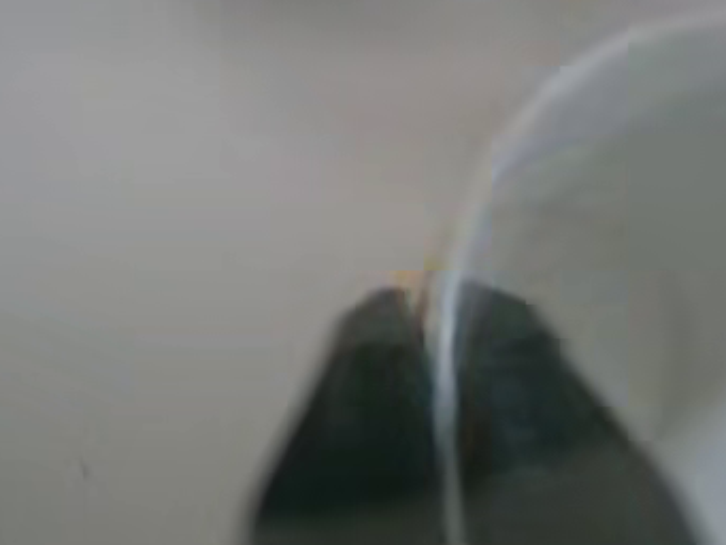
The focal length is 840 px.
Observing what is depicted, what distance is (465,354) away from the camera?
0.077 meters

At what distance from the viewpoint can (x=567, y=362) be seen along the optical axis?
0.249ft

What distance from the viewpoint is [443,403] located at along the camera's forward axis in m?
0.074

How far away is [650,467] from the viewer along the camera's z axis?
0.222ft
